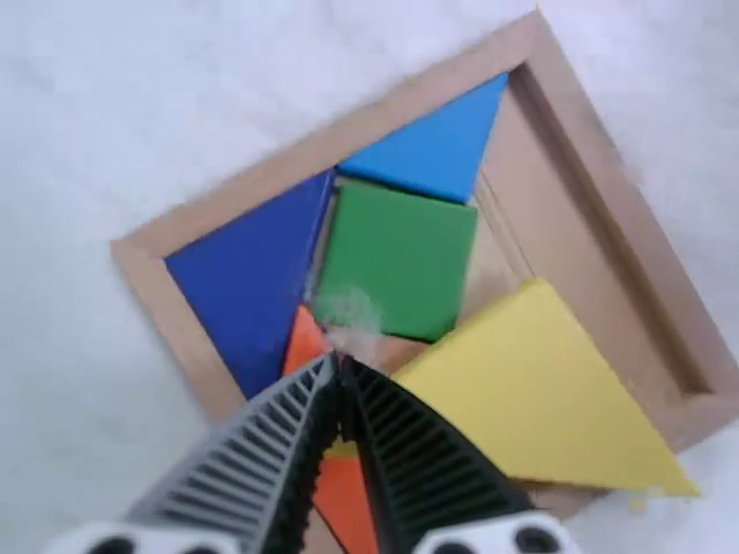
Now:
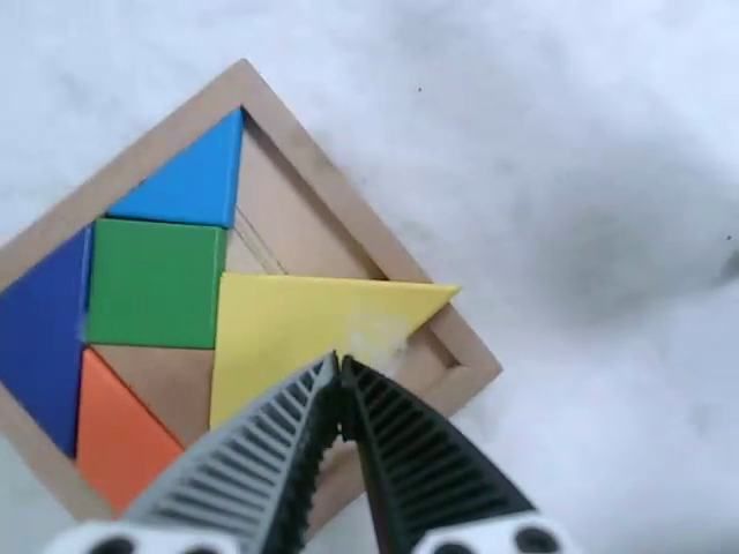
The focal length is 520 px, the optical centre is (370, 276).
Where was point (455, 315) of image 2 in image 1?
[715, 339]
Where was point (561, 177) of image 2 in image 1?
out of view
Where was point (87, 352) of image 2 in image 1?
[302, 310]
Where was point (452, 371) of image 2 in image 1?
[694, 398]
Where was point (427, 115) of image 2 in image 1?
[713, 104]
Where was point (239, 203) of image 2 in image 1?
[483, 165]
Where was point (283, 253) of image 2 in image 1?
[523, 234]
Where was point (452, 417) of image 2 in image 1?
[679, 452]
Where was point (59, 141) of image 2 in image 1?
[297, 67]
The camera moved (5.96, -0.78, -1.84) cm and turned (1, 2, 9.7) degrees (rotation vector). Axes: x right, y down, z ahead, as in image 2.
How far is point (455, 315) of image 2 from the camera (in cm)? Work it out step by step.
Same point in image 1: (715, 339)
Lens distortion: small
With the camera's turn undone = (715, 339) rotated by (-1, -2, -9.7) degrees = (696, 290)
Parallax in x = 696 - 455 = 241 px
Pixels from centre = 696 - 370 = 326 px
Depth = (focal length * move right - pixels from centre * move ahead) / parallax = (520 * 5.96 - 326 * (-1.84)) / 241 = (3099.2 - (-599.84)) / 241 = 3699.04 / 241 = 15.3 cm
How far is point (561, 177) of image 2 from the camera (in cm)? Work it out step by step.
Same point in image 1: out of view, so can't triangulate
Depth ~ 16.3 cm
